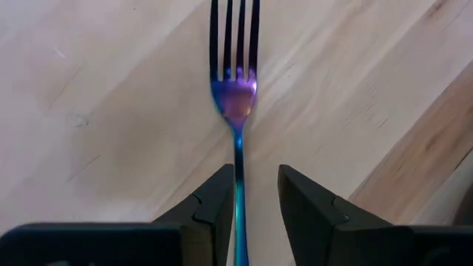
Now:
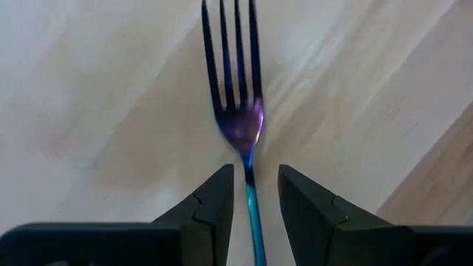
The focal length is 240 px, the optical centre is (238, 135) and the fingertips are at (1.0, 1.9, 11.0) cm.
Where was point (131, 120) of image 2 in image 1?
[129, 82]
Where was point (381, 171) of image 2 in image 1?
[356, 159]
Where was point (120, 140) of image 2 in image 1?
[116, 100]
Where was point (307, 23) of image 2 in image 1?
[301, 15]
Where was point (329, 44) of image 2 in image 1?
[319, 35]
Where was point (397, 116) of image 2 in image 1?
[373, 108]
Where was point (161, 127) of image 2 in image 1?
[158, 92]
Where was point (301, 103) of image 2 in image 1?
[290, 85]
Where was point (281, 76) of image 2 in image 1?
[274, 59]
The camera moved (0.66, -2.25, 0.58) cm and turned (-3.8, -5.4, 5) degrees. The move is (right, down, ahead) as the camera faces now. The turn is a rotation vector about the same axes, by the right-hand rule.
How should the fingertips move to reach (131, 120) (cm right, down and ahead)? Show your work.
Same point in image 1: (129, 82)
Lens distortion: small
With the camera's turn undone = (129, 82) rotated by (3.8, 5.4, -5) degrees = (149, 76)
Shift in y = 76 - 120 = -44 px
Pixels from centre = 76 - 135 = -59 px
Depth = (focal length * move down - pixels from centre * move ahead) / shift = (240 * (-2.25) - (-59) * 0.58) / (-44) = (-540 - (-34.22)) / (-44) = -505.78 / (-44) = 11.5 cm
Right of the camera = (x - centre x) * depth / focal length = (131 - 238) * 11.5 / 240 = -5.1 cm
Down from the camera = (y - centre y) * depth / focal length = (120 - 135) * 11.5 / 240 = -0.7 cm
From the fingertips = (right, down, depth) - fingertips = (-5.1, -0.7, 11.5) - (1.0, 1.9, 11.0) = (-6.1, -2.6, 0.5) cm
Between the fingers? no
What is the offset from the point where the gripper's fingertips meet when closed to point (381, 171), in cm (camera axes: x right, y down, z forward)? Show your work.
Same point in image 1: (356, 159)
Lens distortion: small
With the camera's turn undone = (356, 159) rotated by (3.8, 5.4, -5) degrees = (386, 132)
Shift in y = 132 - 171 = -39 px
Pixels from centre = 132 - 135 = -3 px
Depth = (focal length * move down - pixels from centre * move ahead) / shift = (240 * (-2.25) - (-3) * 0.58) / (-39) = (-540 - (-1.74)) / (-39) = -538.26 / (-39) = 13.8 cm
Right of the camera = (x - centre x) * depth / focal length = (381 - 238) * 13.8 / 240 = 8.2 cm
Down from the camera = (y - centre y) * depth / focal length = (171 - 135) * 13.8 / 240 = 2.1 cm
From the fingertips = (right, down, depth) - fingertips = (8.2, 2.1, 13.8) - (1.0, 1.9, 11.0) = (7.2, 0.2, 2.8) cm
Between the fingers? no
